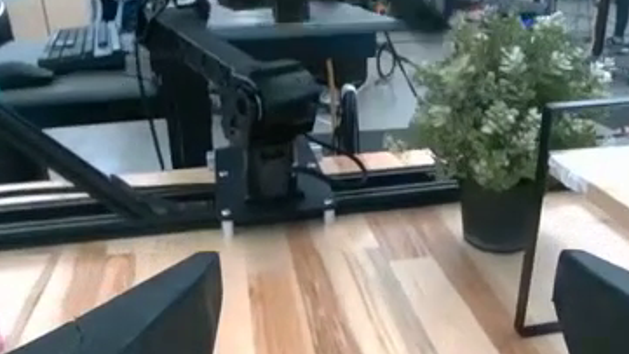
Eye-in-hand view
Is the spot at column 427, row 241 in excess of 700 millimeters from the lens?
No.
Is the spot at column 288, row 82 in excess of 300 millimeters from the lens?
Yes.
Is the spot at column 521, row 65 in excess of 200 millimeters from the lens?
Yes.
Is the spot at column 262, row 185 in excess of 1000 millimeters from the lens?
No.
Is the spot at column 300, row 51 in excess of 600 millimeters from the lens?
Yes.
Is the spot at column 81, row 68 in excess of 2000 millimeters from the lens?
No.
